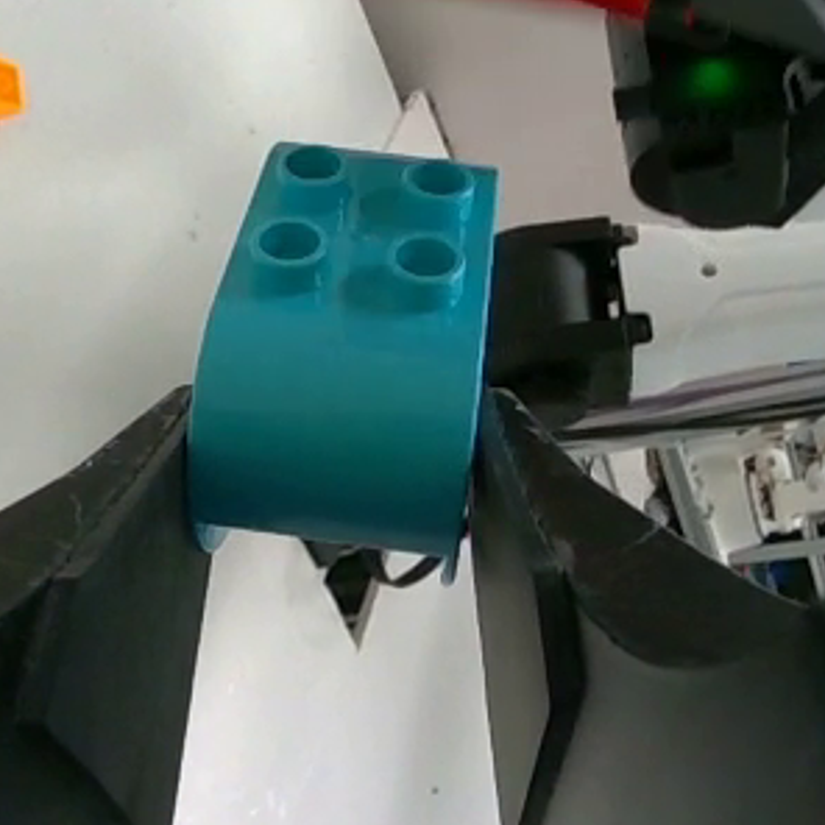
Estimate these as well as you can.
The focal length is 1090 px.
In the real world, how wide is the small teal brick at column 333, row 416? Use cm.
Around 3.3 cm.
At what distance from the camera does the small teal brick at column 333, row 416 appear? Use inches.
Around 5.0 in.
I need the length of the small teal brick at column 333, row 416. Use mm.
Around 54 mm.
